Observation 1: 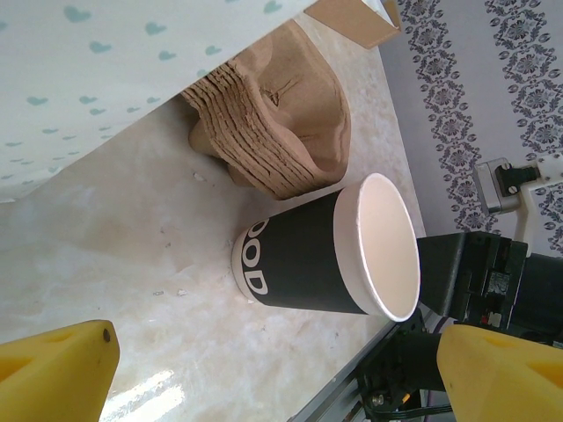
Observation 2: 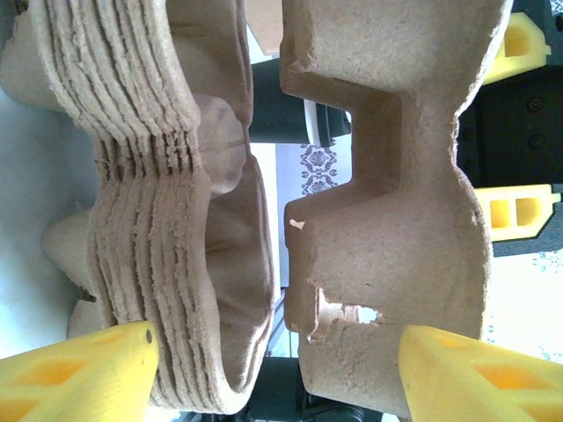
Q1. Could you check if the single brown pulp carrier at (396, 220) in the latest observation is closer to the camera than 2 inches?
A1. no

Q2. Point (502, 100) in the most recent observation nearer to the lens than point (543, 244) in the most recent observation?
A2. no

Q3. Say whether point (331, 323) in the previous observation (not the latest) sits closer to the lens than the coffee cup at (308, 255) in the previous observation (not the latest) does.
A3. no

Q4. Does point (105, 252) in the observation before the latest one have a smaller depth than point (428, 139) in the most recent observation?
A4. no

